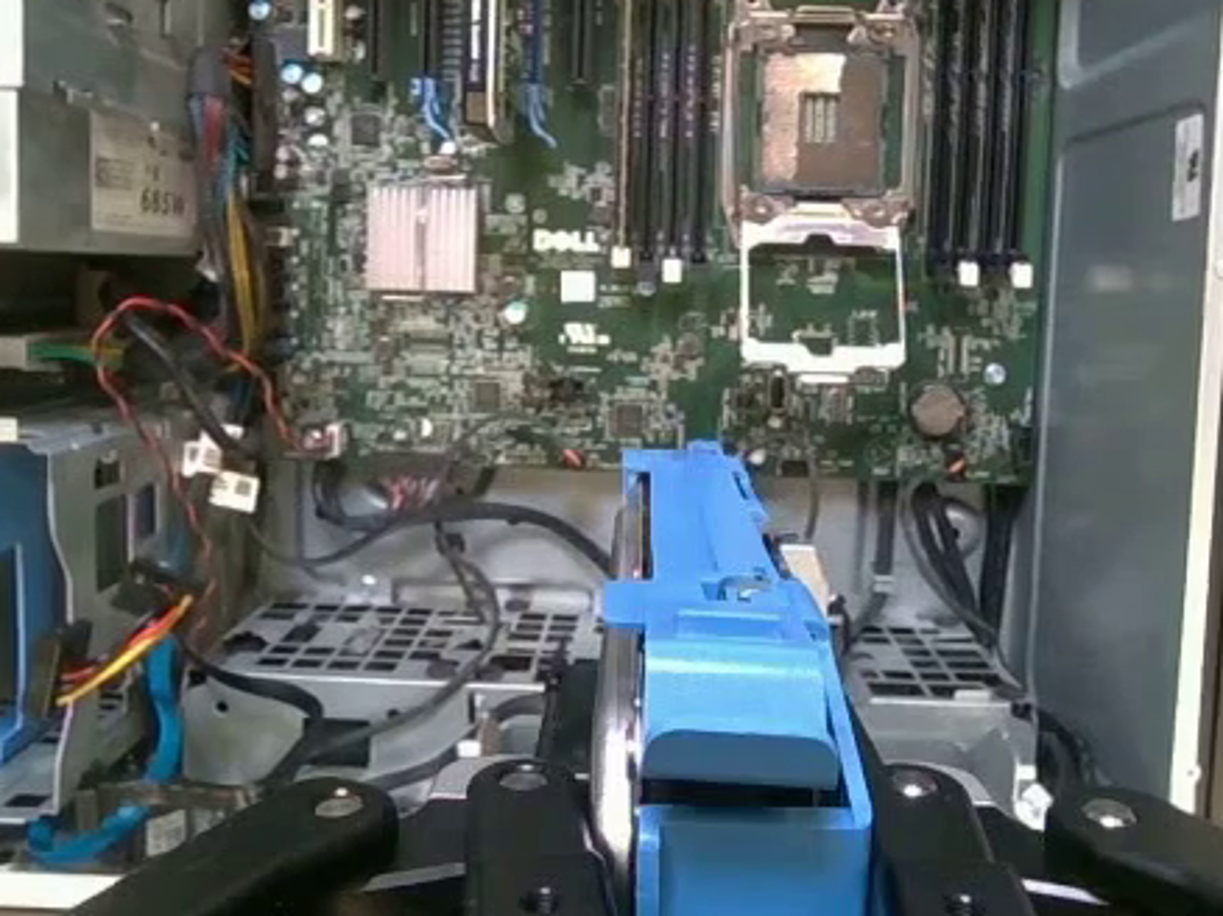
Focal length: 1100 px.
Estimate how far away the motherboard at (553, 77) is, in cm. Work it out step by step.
Physical span ≈ 31.5 cm
Endpoints: (261, 66), (1048, 97)
Span in the image = √((1048 − 261)² + (97 − 66)²) = 788 px
Distance from the camera = focal length × physical span / span in the image = 1100 × 31.5 / 788 = 44.0 cm
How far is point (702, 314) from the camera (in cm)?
44.6
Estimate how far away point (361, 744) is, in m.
0.378
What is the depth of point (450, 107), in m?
0.441
